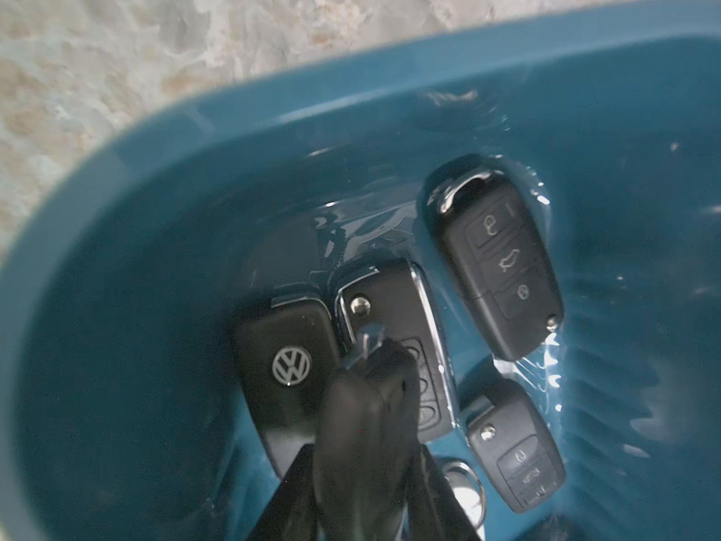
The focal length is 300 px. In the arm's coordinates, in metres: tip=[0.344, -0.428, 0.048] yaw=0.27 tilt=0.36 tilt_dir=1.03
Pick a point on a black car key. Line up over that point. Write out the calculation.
Black car key: pixel (486, 236)
Spot straight below the gripper: (368, 453)
Offset right in the image ≈ 0.045 m
Offset up in the image ≈ 0.060 m
Image right, in the arm's axes = (cos(yaw), sin(yaw)) = (cos(0.27), sin(0.27)) = (0.964, 0.267)
Image up, in the arm's axes = (-sin(yaw), cos(yaw)) = (-0.267, 0.964)
Move = offset right × image right + offset up × image up = 0.045 × (0.964, 0.267) + 0.060 × (-0.267, 0.964) = (0.027, 0.070) m
New position = tip + move = (0.344, -0.428) + (0.027, 0.070) = (0.371, -0.358) m
Distance to move = √(0.027² + 0.070²) = 0.075 m
Lined up before the move (within 0.02 m)? 0.075 ≥ 0.02, so no
